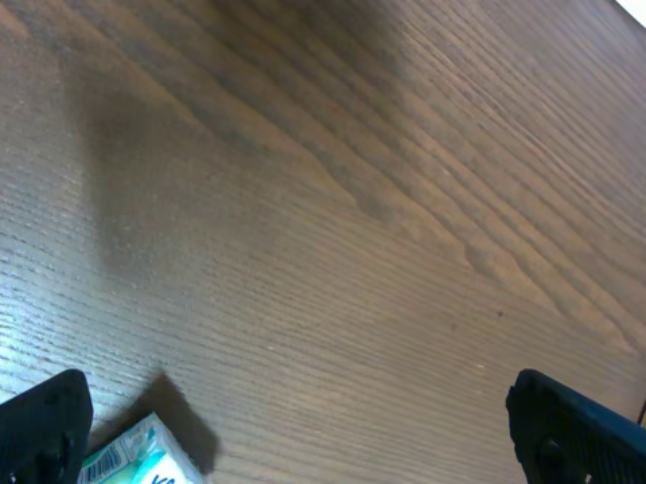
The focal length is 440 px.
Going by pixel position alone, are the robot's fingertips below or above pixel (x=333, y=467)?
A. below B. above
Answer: B
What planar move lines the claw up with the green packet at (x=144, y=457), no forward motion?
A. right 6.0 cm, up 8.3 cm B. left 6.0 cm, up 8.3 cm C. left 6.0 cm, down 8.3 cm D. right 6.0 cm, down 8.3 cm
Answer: C
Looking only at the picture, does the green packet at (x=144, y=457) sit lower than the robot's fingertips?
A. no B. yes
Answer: B
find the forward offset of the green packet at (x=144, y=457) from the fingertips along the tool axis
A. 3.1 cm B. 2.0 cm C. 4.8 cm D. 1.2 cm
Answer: C
